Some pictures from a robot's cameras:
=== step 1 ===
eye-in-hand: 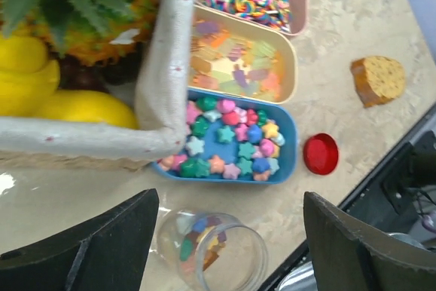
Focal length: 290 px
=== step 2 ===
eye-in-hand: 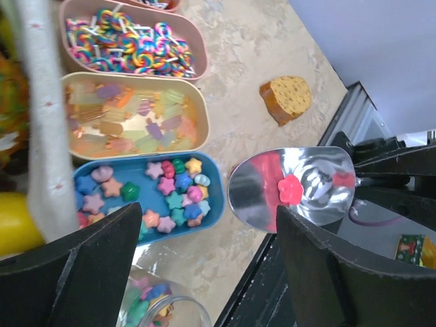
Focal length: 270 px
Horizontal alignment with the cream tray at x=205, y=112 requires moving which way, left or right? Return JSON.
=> {"value": "left"}
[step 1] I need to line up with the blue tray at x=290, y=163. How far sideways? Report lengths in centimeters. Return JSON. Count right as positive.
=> {"right_cm": 6.8}
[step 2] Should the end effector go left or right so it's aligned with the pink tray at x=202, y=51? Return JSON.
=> {"value": "left"}
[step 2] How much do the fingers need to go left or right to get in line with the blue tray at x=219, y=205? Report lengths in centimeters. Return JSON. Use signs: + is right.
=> {"right_cm": 0.5}
